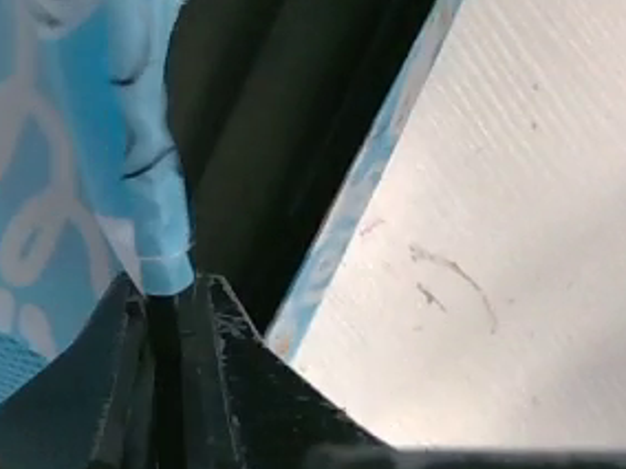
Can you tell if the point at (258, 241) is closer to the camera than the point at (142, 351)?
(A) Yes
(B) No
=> (B)
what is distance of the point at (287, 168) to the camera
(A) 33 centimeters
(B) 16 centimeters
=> (A)
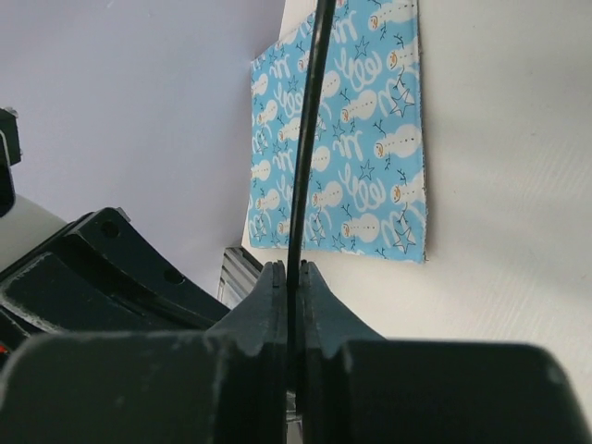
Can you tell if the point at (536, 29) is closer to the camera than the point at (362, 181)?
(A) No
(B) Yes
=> (B)
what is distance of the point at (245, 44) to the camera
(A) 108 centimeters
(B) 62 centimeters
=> (B)
